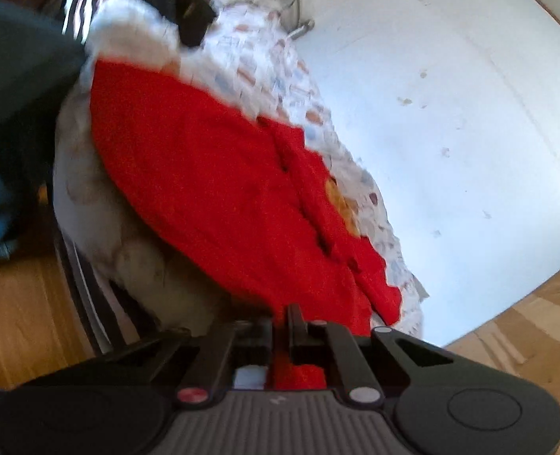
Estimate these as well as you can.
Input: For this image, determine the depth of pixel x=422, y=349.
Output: 7 centimeters
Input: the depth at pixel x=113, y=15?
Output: 32 centimeters
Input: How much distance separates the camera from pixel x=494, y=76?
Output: 130 centimeters
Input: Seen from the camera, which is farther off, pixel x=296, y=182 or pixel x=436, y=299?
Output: Pixel x=436, y=299
